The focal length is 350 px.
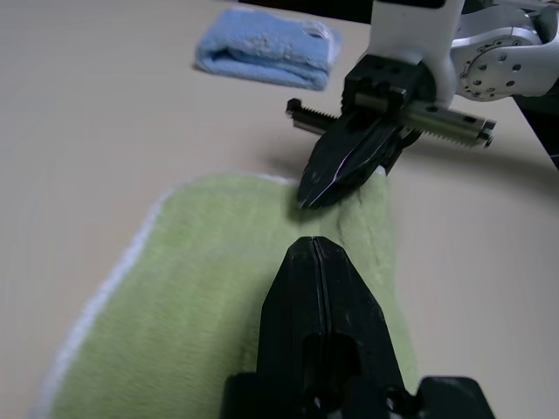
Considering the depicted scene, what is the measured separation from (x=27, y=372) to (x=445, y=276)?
25.0 cm

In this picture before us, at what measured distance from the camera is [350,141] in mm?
212

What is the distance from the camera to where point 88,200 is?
0.844 ft

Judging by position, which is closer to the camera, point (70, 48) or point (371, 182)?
point (371, 182)

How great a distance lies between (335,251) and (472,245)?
191 millimetres

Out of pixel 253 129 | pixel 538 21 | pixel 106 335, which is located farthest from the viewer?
pixel 253 129

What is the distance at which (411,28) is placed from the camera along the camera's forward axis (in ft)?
0.70

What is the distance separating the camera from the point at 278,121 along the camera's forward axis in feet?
1.17

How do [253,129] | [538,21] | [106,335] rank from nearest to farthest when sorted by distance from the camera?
[106,335], [538,21], [253,129]

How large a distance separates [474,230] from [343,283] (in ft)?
0.70

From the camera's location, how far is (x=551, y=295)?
230 millimetres

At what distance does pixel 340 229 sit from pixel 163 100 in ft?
0.84

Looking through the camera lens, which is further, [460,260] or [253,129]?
[253,129]

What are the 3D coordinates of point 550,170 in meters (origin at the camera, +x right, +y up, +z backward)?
(0.267, 0.041, -0.335)

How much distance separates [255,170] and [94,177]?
0.427 ft

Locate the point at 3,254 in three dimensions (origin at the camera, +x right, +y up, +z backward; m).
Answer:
(-0.176, -0.027, -0.217)

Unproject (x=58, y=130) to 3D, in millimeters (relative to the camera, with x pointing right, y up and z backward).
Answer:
(-206, 77, -317)

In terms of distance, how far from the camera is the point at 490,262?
0.806ft

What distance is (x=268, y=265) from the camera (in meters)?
0.21

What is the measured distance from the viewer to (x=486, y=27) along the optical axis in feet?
0.81

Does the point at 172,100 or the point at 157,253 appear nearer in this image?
the point at 157,253

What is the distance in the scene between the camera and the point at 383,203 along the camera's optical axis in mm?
226

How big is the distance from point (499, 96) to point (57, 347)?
0.35 m
